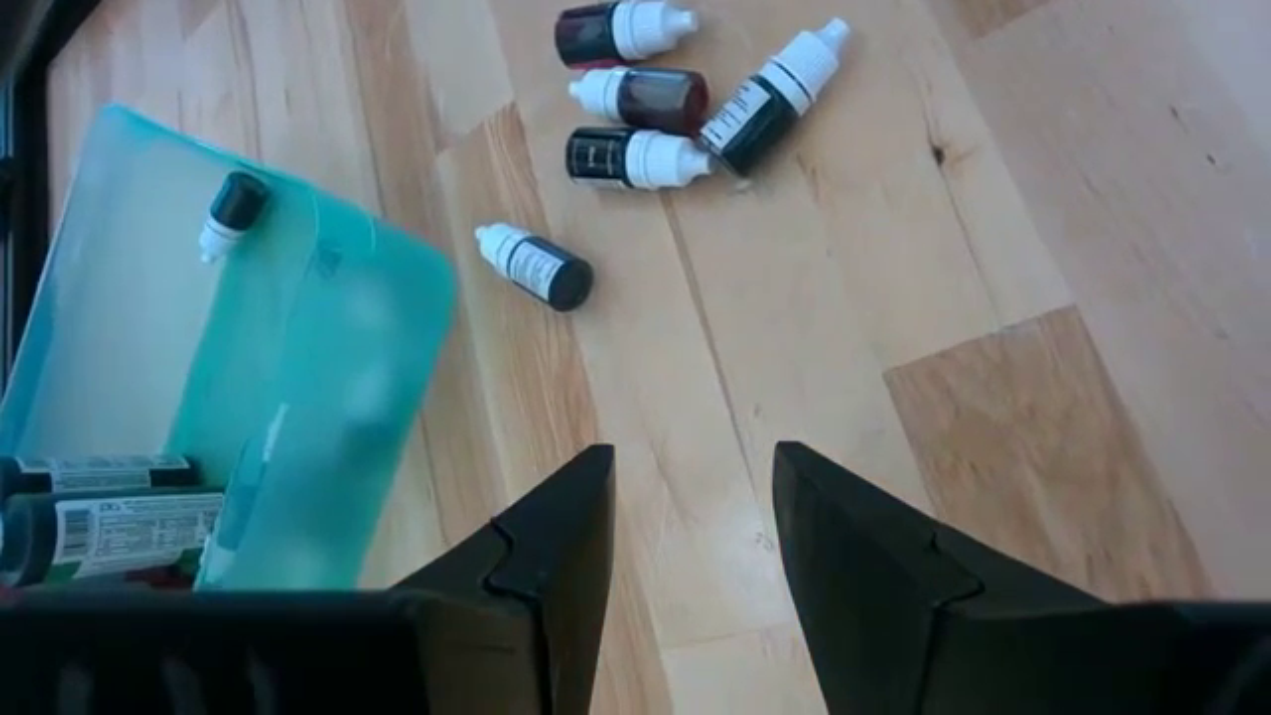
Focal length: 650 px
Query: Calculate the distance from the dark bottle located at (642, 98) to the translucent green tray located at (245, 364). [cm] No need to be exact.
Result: 24cm
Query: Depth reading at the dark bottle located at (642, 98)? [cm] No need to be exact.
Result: 20cm
